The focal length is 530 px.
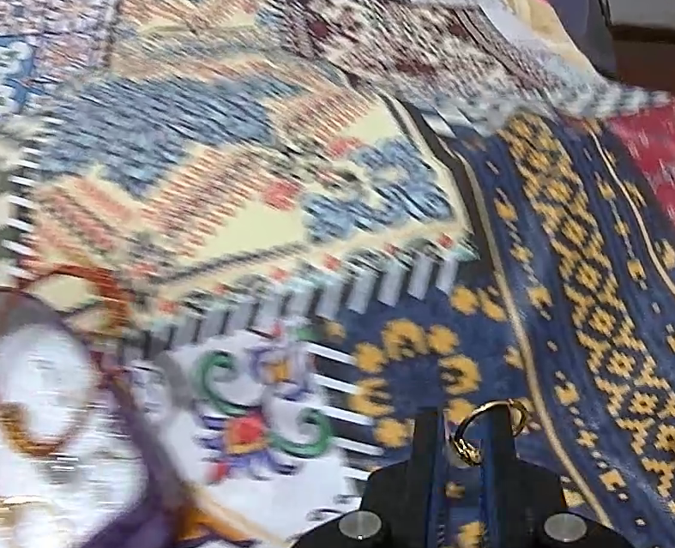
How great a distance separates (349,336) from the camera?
0.168m

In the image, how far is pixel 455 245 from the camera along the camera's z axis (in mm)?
180

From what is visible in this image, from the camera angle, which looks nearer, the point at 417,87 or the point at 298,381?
the point at 298,381

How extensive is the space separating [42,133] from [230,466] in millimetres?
179

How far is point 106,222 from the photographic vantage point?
0.613 ft

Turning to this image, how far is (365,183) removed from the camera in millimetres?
196

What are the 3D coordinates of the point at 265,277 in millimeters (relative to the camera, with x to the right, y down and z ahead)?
(-24, 1, 172)

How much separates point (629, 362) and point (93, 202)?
8.42 inches

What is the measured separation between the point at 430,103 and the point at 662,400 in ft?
0.585

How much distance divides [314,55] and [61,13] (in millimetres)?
292

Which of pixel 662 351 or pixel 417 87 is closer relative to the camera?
pixel 662 351

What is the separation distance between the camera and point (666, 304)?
6.92 inches

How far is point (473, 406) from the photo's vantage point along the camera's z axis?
0.540 ft

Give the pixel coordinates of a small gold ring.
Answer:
[485,422]

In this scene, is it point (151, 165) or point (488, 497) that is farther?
point (151, 165)

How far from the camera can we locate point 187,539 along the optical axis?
13.7 centimetres

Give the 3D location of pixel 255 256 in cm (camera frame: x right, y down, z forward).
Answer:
(-2.8, -0.6, 17.5)

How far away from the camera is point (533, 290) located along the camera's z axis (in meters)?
0.178
